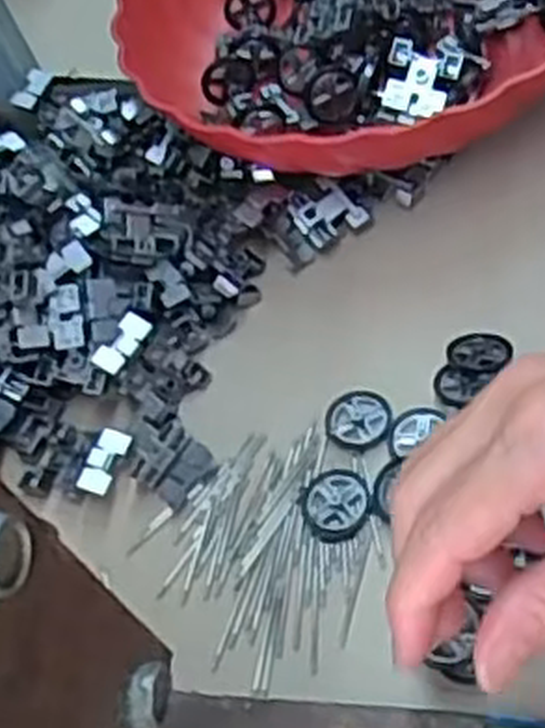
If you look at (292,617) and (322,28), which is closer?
(292,617)

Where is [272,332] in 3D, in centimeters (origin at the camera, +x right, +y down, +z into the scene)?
(0.0, -1.5, 48.5)

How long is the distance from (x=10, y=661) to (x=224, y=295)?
1.126 feet

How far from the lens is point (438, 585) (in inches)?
10.91

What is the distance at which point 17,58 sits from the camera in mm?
567

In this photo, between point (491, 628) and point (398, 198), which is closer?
point (491, 628)

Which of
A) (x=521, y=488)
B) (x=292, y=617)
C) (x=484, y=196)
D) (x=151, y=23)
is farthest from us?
(x=151, y=23)

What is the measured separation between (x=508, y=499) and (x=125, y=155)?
34.6cm

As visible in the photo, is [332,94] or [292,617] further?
[332,94]

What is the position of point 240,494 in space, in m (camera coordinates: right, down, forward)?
(-0.012, 0.053, 0.434)

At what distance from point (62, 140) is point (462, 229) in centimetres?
20.8

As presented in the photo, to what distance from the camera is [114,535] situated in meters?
0.444

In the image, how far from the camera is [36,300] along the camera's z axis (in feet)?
1.500

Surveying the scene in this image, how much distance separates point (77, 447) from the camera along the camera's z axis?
18.29 inches

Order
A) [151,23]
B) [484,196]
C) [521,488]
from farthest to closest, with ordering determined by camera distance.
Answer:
[151,23] > [484,196] > [521,488]

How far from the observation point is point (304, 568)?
41.2 centimetres

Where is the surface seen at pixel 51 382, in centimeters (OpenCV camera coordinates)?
(-9.6, 0.8, 47.0)

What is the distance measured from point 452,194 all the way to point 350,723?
0.824 feet

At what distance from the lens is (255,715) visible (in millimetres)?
346

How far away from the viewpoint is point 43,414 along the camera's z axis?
47.7 centimetres

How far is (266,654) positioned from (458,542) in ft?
0.491

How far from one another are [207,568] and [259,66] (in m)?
0.255

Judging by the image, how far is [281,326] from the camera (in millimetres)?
486
